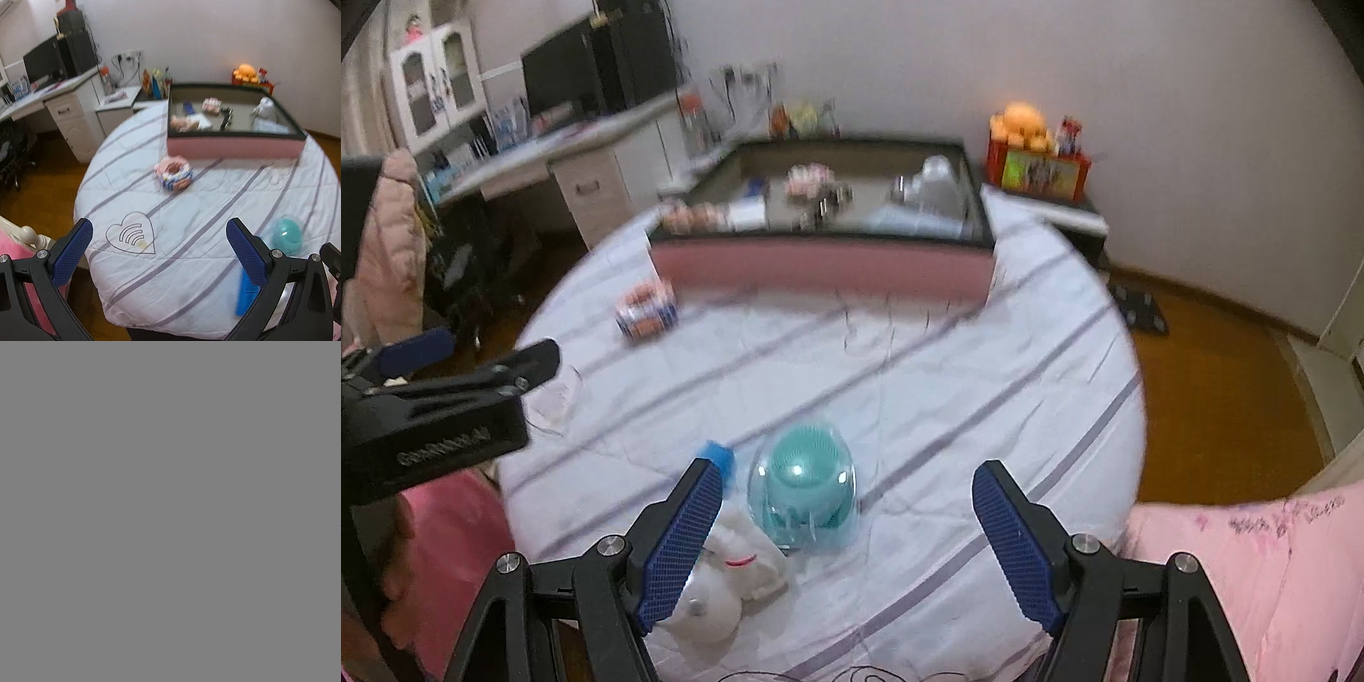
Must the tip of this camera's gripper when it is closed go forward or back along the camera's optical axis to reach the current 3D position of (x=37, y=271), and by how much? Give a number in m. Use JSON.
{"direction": "back", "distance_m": 0.087}

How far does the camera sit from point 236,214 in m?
0.209

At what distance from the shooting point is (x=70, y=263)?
0.066m

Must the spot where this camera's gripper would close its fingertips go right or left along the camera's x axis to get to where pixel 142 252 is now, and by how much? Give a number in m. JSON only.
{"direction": "left", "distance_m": 0.023}

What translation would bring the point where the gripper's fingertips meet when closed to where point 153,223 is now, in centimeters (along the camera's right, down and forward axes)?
(-1.2, 3.4, 7.9)

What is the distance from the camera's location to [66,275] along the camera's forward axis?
0.059 m

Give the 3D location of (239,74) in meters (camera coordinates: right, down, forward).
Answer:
(0.549, -0.739, 1.005)

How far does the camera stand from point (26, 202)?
1.069 metres

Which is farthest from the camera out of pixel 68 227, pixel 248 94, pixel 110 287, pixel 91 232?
pixel 68 227

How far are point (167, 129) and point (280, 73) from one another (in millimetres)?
1544

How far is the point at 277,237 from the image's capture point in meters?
0.164

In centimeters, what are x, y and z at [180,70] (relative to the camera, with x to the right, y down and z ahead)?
(10.2, -84.0, 117.8)

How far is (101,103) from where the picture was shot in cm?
114.4

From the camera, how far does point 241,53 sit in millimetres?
993

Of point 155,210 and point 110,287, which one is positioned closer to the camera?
point 110,287

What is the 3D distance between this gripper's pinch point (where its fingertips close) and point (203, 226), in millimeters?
97

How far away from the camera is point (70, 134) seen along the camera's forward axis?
1072mm

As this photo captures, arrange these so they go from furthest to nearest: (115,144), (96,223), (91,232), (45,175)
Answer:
(45,175)
(115,144)
(96,223)
(91,232)

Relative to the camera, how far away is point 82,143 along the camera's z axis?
45.61 inches

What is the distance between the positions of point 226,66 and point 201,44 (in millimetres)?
282

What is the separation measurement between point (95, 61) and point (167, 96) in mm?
700

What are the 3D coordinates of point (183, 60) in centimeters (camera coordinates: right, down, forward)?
(12.6, -90.4, 110.8)

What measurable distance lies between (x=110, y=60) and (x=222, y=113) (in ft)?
4.144

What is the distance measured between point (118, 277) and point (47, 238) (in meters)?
0.498

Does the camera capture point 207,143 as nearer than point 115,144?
Yes

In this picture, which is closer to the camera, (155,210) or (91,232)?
(91,232)

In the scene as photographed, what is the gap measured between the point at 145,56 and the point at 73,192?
49.84 inches
